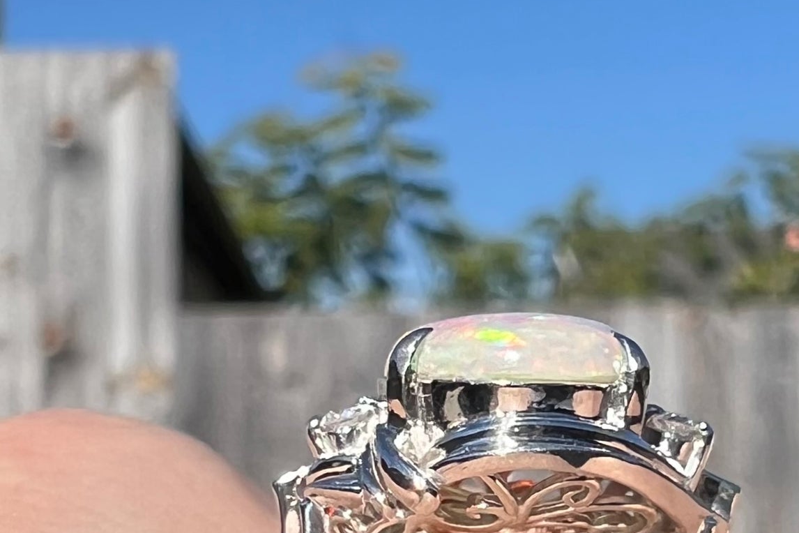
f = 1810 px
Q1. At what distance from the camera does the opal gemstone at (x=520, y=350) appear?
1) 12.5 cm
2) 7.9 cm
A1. 2

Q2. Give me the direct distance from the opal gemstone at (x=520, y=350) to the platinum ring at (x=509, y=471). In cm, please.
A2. 0.6 cm

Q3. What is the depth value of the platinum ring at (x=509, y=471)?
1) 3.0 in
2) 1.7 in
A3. 1

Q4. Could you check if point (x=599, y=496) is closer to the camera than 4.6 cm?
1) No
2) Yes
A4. 1

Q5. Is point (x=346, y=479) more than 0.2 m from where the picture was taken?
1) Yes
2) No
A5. 2

